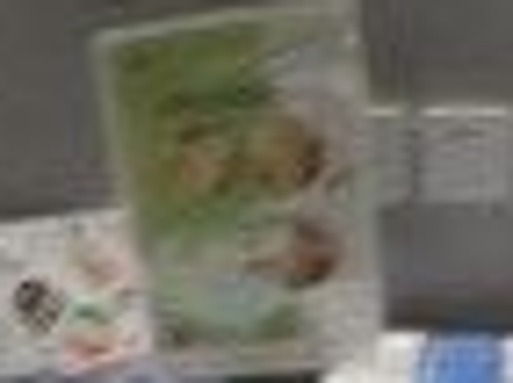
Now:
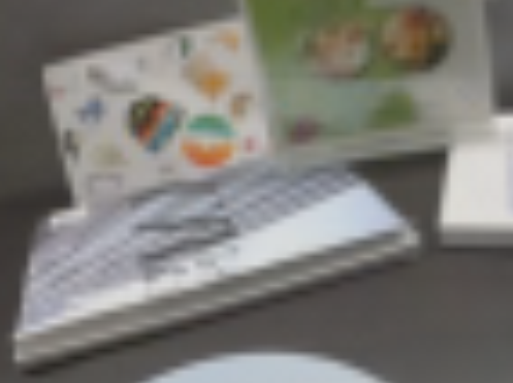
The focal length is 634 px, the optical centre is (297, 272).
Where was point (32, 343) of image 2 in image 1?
out of view
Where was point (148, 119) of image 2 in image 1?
[32, 302]
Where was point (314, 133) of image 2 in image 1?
[191, 340]
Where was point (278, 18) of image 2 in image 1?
[160, 219]
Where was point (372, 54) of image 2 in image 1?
[252, 266]
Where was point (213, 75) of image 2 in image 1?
[101, 265]
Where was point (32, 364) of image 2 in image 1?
out of view
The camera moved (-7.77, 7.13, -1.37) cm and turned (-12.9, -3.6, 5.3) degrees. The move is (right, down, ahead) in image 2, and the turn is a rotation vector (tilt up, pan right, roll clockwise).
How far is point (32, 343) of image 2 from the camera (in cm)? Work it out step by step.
Same point in image 1: out of view, so can't triangulate
Depth ≈ 41.6 cm
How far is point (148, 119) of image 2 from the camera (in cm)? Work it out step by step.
Same point in image 1: (32, 302)
Lens distortion: too large to triangulate
Depth ≈ 61.5 cm
